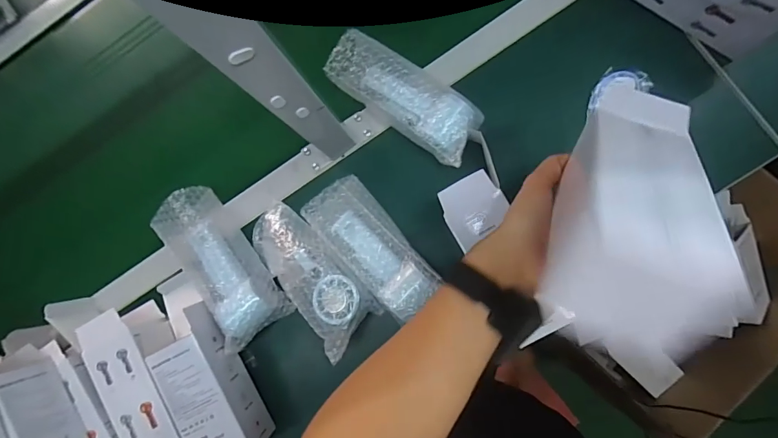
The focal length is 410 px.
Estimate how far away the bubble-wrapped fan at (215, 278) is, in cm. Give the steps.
Edge pixels: (167, 196), (260, 330)
Real size ≈ 21.1 cm
Apparent size = sqrt((260 - 167)^2 + (330 - 196)^2) = 163 px
Depth = focal length * real size / apparent size = 410 * 21.1 / 163 = 53.1 cm
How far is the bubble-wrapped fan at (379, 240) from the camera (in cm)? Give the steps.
Edge pixels: (323, 189), (424, 303)
Real size ≈ 19.2 cm
Apparent size = sqrt((424 - 323)^2 + (303 - 189)^2) = 152 px
Depth = focal length * real size / apparent size = 410 * 19.2 / 152 = 51.8 cm
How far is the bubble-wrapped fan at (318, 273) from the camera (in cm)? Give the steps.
Edge pixels: (258, 219), (353, 331)
Real size ≈ 18.4 cm
Apparent size = sqrt((353 - 258)^2 + (331 - 219)^2) = 147 px
Depth = focal length * real size / apparent size = 410 * 18.4 / 147 = 51.3 cm
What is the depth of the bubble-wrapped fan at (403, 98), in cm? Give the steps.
Edge pixels: (337, 44), (467, 141)
Real size ≈ 20.4 cm
Apparent size = sqrt((467 - 337)^2 + (141 - 44)^2) = 162 px
Depth = focal length * real size / apparent size = 410 * 20.4 / 162 = 51.6 cm
